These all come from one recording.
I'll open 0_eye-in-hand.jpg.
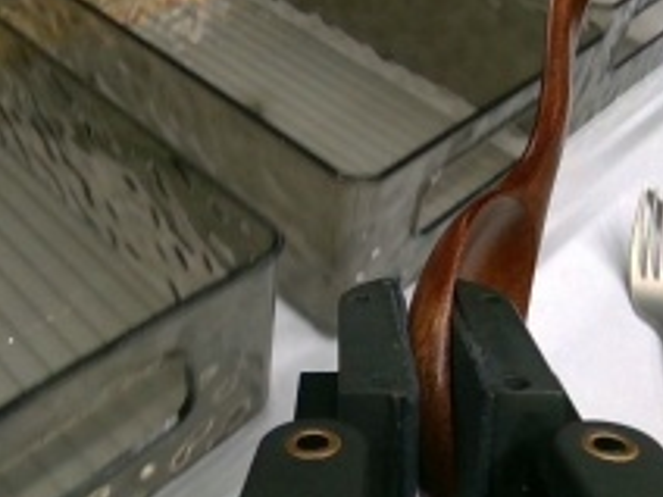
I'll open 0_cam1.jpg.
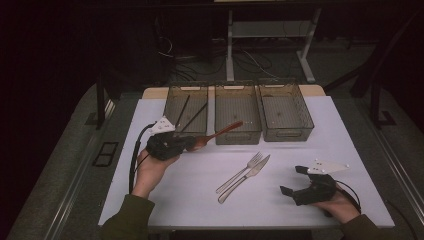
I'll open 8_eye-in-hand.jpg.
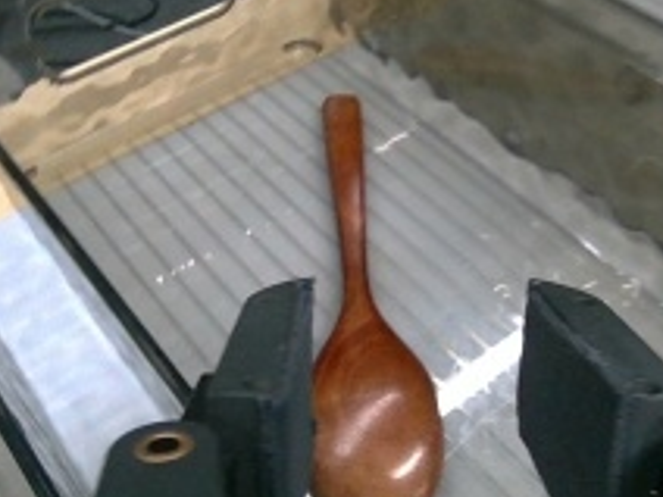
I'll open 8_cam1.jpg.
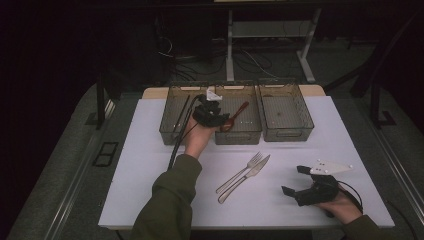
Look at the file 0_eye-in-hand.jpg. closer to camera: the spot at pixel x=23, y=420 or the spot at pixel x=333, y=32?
the spot at pixel x=23, y=420

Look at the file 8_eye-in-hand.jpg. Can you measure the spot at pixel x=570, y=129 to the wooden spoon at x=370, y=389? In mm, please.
111 mm

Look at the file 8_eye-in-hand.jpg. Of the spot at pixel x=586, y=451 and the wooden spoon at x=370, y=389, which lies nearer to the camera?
the spot at pixel x=586, y=451

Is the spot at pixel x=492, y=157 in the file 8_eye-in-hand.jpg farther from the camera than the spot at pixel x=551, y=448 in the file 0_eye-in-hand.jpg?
yep

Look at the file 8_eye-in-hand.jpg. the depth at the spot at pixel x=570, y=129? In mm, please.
226 mm

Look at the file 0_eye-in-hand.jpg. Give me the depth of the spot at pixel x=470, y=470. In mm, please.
80 mm

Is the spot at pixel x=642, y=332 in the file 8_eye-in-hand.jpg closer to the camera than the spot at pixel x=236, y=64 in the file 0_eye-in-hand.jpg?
yep

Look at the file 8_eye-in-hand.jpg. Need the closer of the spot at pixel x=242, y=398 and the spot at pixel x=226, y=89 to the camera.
the spot at pixel x=242, y=398

